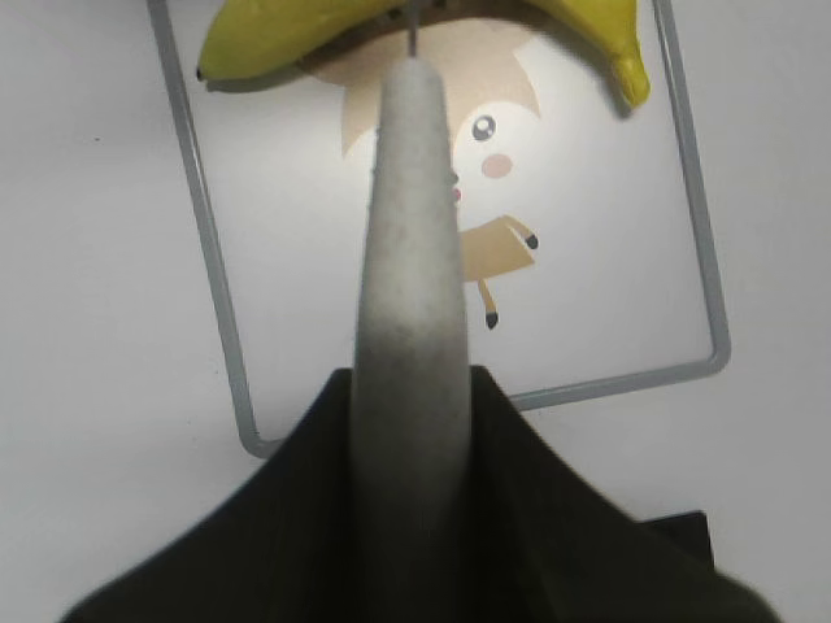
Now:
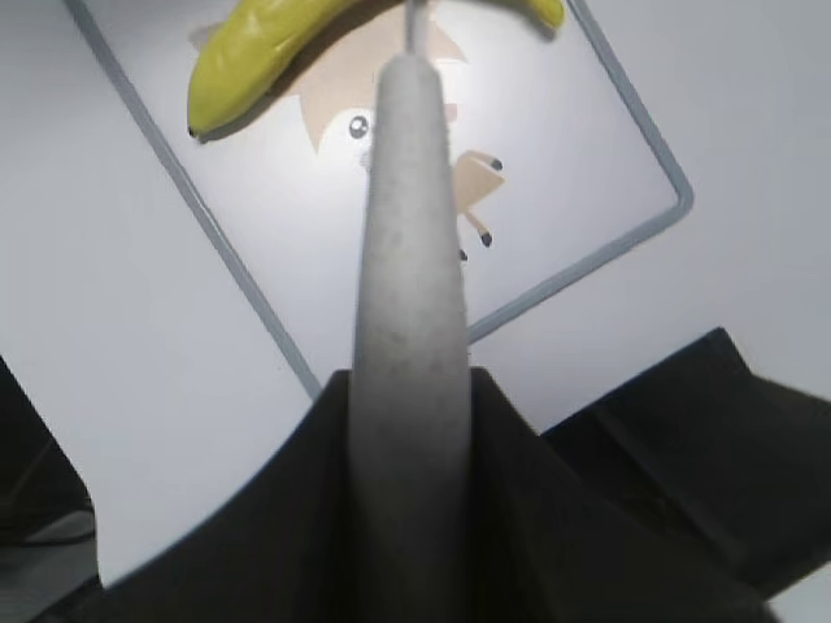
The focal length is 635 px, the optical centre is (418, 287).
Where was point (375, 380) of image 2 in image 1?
moved
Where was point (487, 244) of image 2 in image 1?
[491, 326]
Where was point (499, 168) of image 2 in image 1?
[533, 246]
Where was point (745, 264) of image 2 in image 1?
[756, 447]
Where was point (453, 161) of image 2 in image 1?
[488, 224]
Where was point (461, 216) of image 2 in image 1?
[473, 282]
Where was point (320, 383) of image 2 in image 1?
[255, 407]
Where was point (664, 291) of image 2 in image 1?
[660, 444]
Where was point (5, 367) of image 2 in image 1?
out of view
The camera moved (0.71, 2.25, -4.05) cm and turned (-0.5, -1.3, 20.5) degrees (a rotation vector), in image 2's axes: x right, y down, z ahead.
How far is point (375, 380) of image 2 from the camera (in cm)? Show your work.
Same point in image 1: it moved, so can't triangulate
Depth by eye ~ 9.0 cm
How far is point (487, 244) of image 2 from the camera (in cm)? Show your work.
Same point in image 1: (491, 326)
Lens distortion: small
Without the rotation = (491, 326) rotated by (0.5, 1.3, -20.5) degrees = (513, 290)
Parallax in y = 290 - 244 = 46 px
Pixels from centre = 290 - 287 = 3 px
Depth = (focal length * move down - pixels from centre * move ahead) / parallax = (635 * 2.25 - 3 * (-4.05)) / 46 = (1428.75 - (-12.15)) / 46 = 1440.9 / 46 = 31.3 cm
